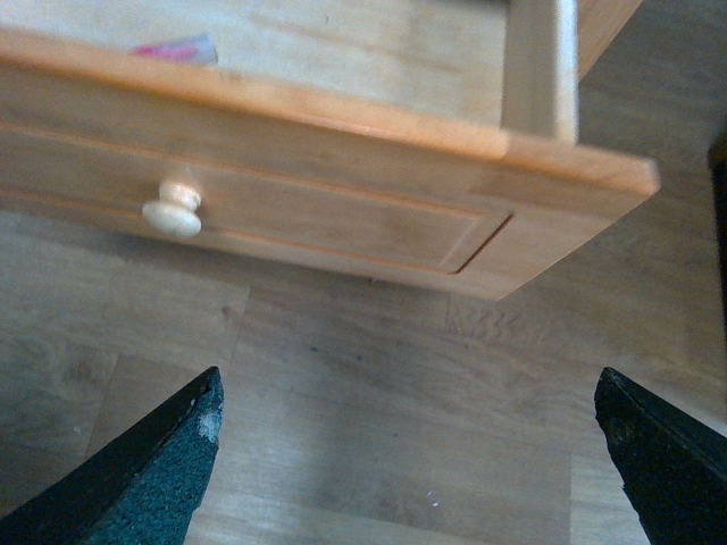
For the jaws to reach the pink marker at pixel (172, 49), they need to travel 12.4 centimeters left, 5.4 centimeters up and 22.6 centimeters forward.
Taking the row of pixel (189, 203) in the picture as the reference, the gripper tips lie below it.
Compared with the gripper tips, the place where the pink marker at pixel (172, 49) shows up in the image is higher.
